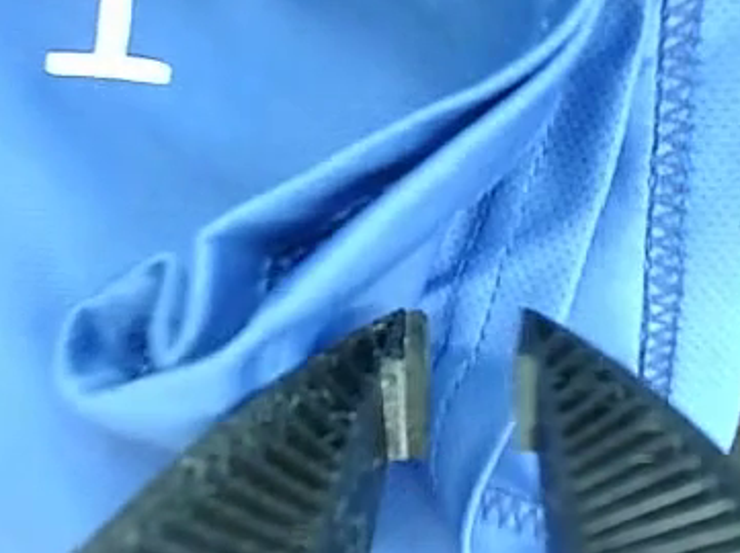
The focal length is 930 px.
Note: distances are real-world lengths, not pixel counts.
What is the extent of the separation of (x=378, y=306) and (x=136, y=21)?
53 millimetres

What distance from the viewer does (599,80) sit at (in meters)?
0.124

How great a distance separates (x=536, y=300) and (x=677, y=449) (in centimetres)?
3.9

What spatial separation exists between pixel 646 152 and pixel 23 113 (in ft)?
0.290

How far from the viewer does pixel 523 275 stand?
0.133 meters

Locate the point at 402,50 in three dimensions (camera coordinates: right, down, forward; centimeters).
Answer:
(0.5, -3.2, 13.1)

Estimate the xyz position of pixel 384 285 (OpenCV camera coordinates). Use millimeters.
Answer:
(2, 1, 135)

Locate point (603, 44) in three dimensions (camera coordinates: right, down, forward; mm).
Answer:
(32, -32, 123)

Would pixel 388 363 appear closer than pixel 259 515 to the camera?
No

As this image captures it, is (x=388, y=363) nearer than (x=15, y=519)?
Yes

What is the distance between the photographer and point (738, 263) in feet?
0.426

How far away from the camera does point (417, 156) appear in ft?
0.410

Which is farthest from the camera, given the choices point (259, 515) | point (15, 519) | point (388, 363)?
point (15, 519)

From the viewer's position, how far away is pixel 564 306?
13.3 cm

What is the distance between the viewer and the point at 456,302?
0.136m

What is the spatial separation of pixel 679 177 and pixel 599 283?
0.019m

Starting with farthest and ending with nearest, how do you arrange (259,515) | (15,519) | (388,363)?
(15,519)
(388,363)
(259,515)

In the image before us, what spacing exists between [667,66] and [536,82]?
2.0 cm

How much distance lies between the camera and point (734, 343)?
0.133m

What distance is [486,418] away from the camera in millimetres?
136

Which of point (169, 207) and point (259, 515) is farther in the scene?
point (169, 207)

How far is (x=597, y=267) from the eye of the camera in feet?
0.437
